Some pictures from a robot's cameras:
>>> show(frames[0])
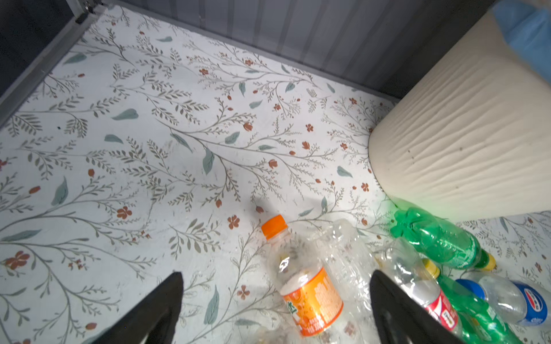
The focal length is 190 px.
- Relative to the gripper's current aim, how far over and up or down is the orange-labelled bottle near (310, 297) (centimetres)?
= 3.6 to the right / 10.6 down
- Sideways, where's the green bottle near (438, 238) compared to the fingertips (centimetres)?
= 23.3 to the right
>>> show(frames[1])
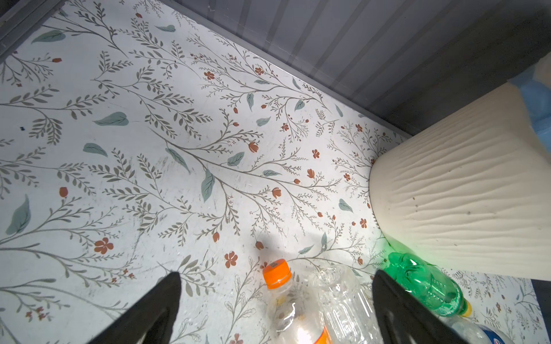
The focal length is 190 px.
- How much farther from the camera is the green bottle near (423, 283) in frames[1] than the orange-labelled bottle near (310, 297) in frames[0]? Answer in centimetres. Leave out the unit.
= 8.2
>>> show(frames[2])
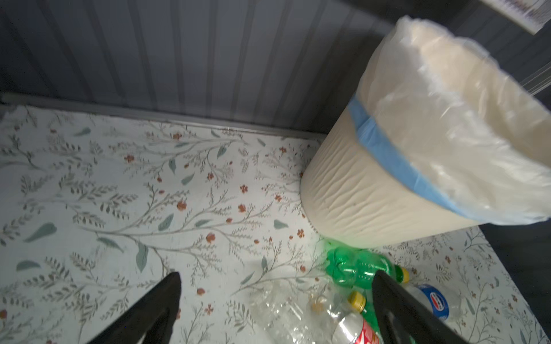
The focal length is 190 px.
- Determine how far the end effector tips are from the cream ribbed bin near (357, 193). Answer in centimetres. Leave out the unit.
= 21.7
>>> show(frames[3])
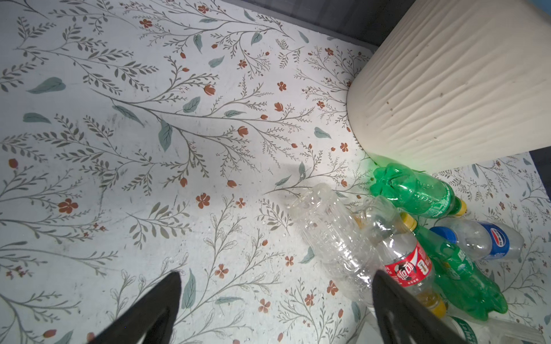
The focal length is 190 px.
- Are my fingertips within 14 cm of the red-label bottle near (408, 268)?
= no
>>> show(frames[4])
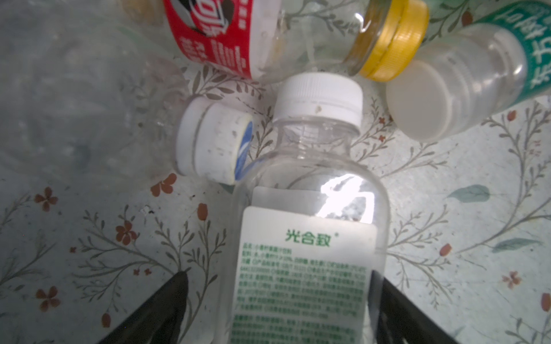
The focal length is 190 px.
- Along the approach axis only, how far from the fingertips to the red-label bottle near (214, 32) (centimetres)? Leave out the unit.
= 2.2
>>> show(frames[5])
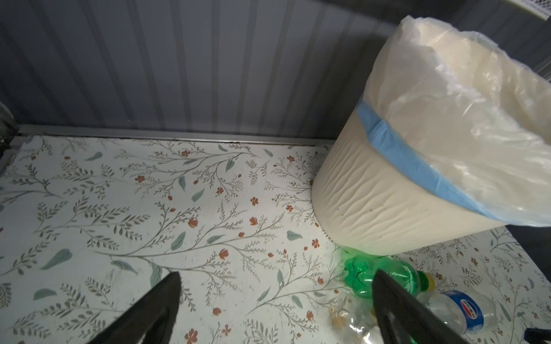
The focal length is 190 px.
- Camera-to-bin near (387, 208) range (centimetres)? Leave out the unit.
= 25.5
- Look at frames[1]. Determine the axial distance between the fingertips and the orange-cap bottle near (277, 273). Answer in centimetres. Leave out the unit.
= 8.0
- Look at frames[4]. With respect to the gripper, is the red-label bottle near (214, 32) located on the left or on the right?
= left
